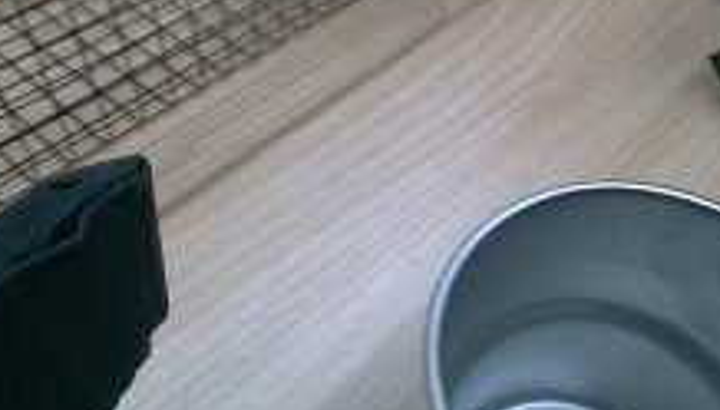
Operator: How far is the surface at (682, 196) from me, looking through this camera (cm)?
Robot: From the lens, the surface at (682, 196) is about 13.6 cm away.
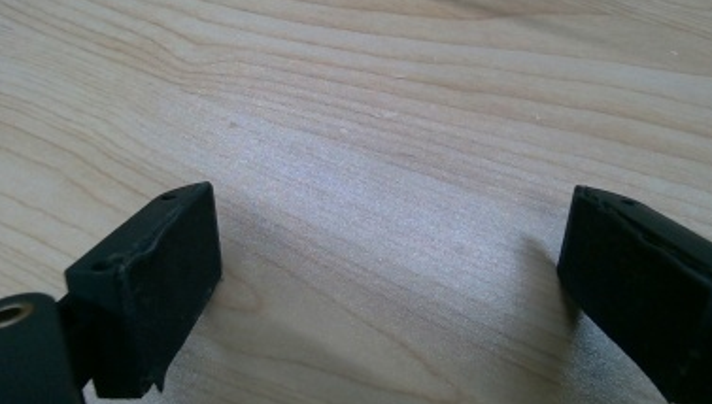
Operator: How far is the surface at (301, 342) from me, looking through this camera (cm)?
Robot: From the lens, the surface at (301, 342) is about 9.3 cm away.
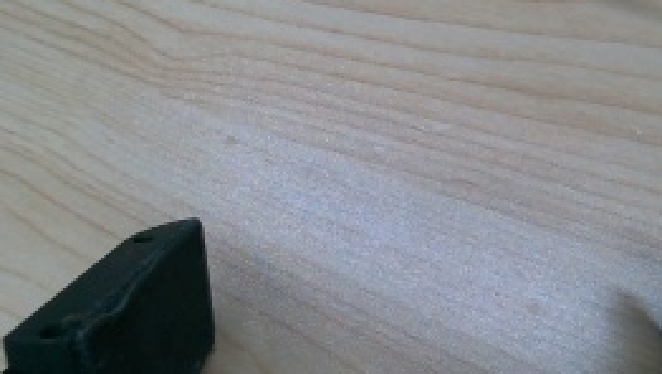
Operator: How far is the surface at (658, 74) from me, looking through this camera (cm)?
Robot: From the lens, the surface at (658, 74) is about 12.3 cm away.
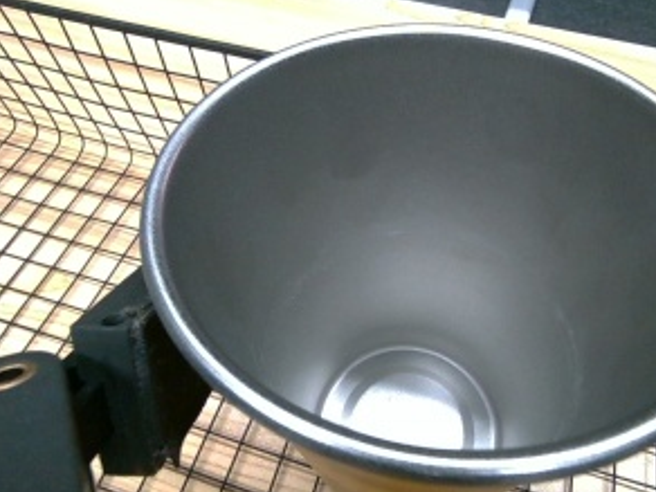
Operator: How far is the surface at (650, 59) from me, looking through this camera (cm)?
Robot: From the lens, the surface at (650, 59) is about 25.8 cm away.
